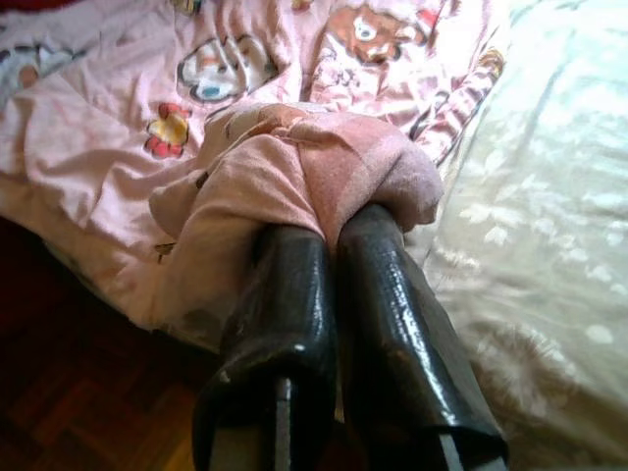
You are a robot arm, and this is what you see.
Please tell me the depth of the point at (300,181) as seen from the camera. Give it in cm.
8.3 cm.
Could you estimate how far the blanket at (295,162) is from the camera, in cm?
8.7 cm.
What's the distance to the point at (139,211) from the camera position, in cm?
50.1 cm.
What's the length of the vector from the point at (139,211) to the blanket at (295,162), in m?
0.467 m.
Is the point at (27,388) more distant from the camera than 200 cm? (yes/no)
No.
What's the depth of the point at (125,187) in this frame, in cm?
50.6 cm.
